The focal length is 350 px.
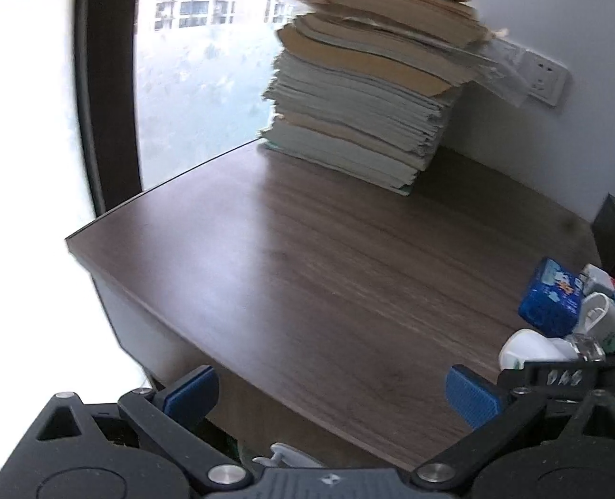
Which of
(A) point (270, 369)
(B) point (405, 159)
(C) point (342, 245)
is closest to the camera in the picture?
(A) point (270, 369)

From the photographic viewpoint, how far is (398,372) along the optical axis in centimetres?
23.1

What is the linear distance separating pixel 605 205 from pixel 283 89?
558 millimetres

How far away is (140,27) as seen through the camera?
399 mm

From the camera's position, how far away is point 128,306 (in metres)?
0.255

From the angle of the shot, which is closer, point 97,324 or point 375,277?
point 375,277

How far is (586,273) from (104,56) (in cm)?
66.7

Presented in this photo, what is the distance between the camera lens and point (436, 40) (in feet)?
1.015

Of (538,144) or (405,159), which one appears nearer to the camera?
(405,159)

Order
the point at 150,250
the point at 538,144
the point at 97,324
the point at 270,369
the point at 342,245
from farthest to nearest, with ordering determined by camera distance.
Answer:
the point at 97,324
the point at 538,144
the point at 342,245
the point at 150,250
the point at 270,369

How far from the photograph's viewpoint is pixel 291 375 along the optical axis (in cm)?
22.1

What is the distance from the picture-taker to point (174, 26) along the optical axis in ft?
1.475

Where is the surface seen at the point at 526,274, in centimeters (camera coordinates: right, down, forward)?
(24.7, 2.3, 34.7)

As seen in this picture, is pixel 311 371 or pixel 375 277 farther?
pixel 375 277

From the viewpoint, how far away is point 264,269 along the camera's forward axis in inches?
11.61

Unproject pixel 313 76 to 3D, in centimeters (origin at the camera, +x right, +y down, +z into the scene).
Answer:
(0.5, -20.9, 39.2)

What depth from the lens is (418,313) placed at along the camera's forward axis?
0.279 meters

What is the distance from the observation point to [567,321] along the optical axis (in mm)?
257

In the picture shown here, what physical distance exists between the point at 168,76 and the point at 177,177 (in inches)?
9.37

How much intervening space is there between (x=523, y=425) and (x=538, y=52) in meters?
0.646

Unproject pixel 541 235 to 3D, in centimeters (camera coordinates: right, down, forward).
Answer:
(33.1, -2.9, 42.8)

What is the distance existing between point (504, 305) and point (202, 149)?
22.97 inches

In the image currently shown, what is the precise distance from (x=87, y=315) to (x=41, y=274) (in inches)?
5.61
